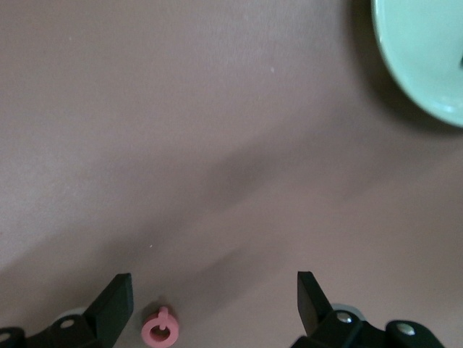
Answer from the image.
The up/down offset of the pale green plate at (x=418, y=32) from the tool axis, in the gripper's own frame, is 16.1 centimetres up.
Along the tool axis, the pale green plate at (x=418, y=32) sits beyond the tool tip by 6.3 centimetres.
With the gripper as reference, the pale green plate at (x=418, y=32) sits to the right.
